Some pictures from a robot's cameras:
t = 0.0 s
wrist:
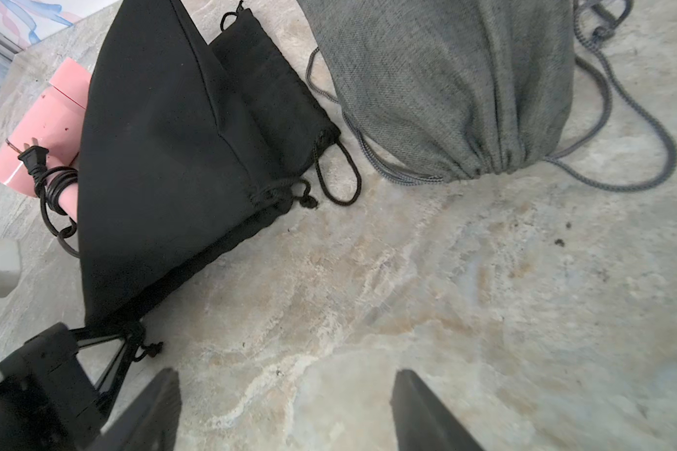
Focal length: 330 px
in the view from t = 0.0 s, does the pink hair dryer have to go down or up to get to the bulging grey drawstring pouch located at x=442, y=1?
up

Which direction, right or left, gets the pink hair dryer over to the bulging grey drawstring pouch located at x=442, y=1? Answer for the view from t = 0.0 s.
right

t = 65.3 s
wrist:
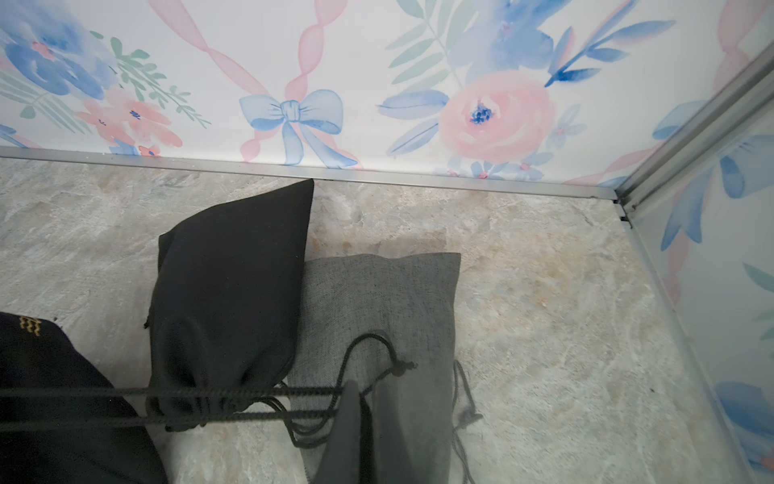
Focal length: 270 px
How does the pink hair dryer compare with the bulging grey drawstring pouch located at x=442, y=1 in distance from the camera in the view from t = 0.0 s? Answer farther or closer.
farther

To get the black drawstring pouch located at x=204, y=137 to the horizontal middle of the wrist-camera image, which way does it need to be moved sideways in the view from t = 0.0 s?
right

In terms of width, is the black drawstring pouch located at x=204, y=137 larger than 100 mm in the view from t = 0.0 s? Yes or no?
yes

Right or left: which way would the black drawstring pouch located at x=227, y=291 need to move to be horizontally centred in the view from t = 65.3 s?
right

